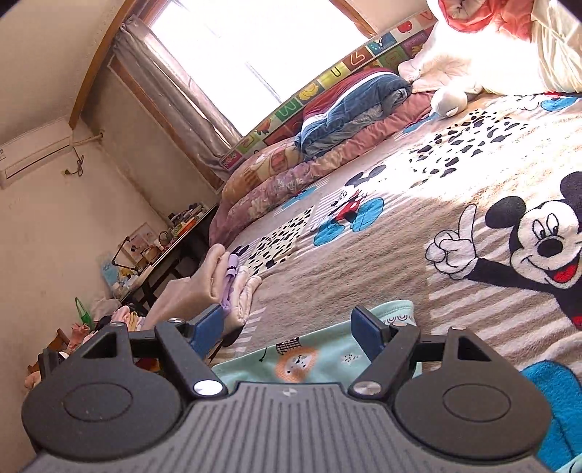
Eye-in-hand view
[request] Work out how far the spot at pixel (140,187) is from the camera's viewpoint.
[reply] 2263 mm.
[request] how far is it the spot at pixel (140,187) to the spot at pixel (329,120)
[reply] 1980 mm.
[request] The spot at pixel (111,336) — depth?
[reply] 73 mm.
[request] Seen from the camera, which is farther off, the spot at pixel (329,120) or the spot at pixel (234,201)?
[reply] The spot at pixel (234,201).
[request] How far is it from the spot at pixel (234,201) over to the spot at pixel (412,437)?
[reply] 1524 mm.
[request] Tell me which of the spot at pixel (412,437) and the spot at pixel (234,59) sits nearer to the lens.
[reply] The spot at pixel (412,437).
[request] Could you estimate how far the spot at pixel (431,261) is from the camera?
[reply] 294 mm.
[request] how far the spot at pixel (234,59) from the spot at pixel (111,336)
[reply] 1844 mm.
